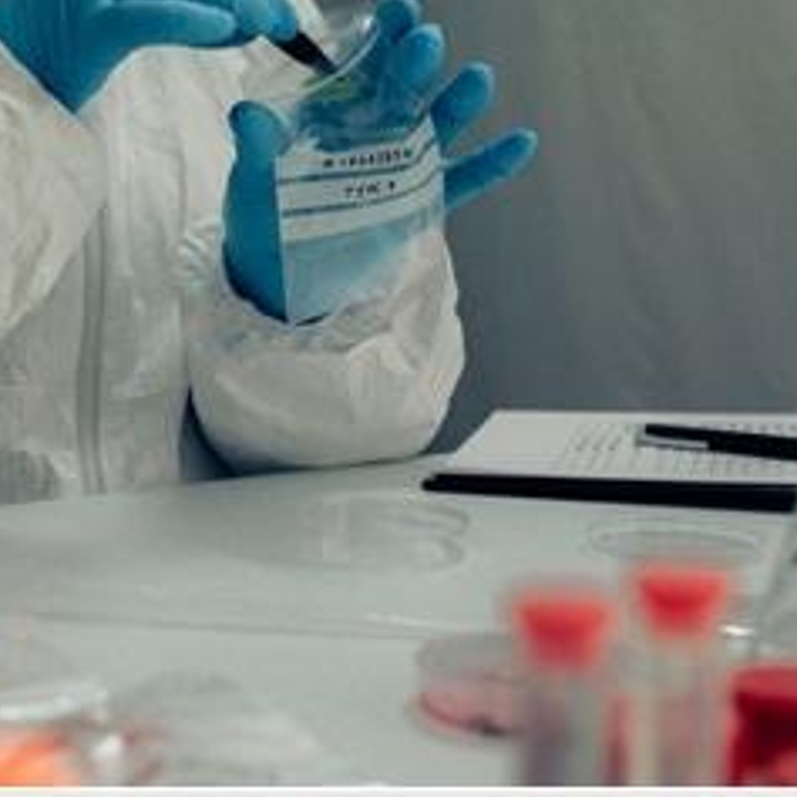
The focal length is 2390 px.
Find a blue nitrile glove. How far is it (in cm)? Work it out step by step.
Pixel: (405, 79)
Edge pixels: (226, 237), (492, 68)
Span in pixels = √((492 − 226)² + (237 − 68)²) = 315 px
Real span ≈ 14.3 cm
Depth = focal length × real span ÷ span in pixels = 2390 × 14.3 ÷ 315 = 108.5 cm
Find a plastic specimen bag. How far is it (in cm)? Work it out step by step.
Pixel: (351, 173)
Edge pixels: (334, 311), (361, 11)
Span in pixels = √((361 − 334)² + (311 − 11)²) = 301 px
Real span ≈ 13.1 cm
Depth = focal length × real span ÷ span in pixels = 2390 × 13.1 ÷ 301 = 104.0 cm
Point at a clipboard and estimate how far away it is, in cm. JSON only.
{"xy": [775, 485], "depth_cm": 98.3}
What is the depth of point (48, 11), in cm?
98.7
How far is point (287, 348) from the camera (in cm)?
110.7
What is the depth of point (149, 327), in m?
1.144
